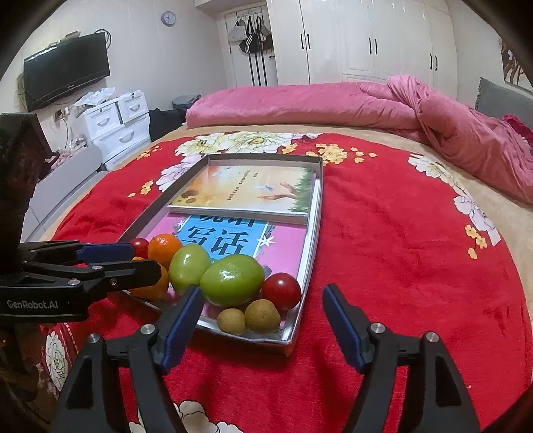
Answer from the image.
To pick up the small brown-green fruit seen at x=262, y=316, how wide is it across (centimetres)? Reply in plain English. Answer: The physical width of the small brown-green fruit seen at x=262, y=316 comes out to 2.6 cm.
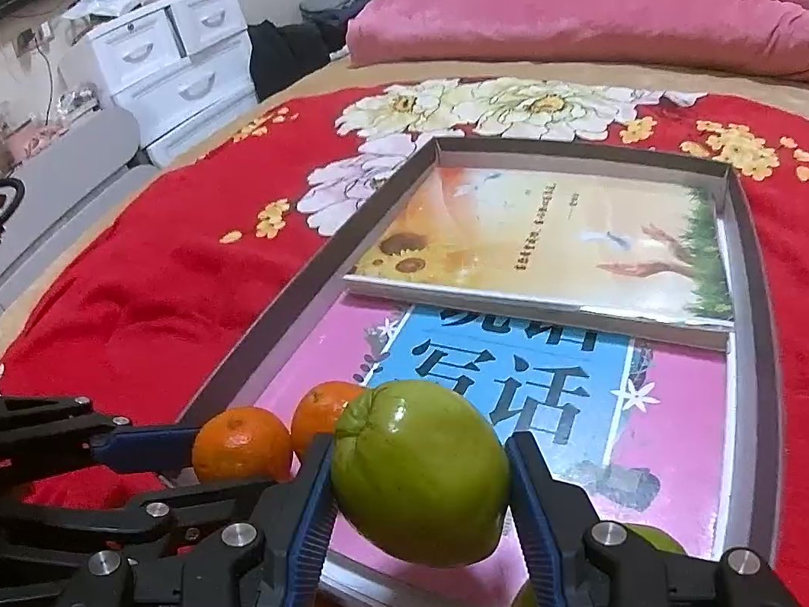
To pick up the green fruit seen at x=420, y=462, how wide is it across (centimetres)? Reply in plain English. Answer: The physical width of the green fruit seen at x=420, y=462 comes out to 4.0 cm.
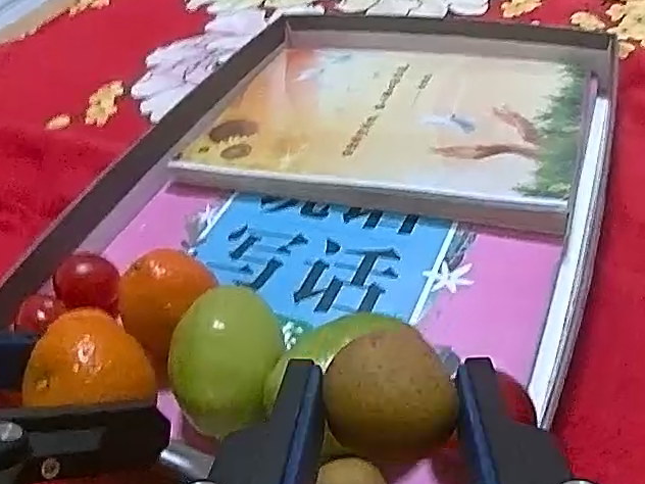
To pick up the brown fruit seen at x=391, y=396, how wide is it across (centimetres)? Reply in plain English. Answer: The physical width of the brown fruit seen at x=391, y=396 comes out to 2.4 cm.
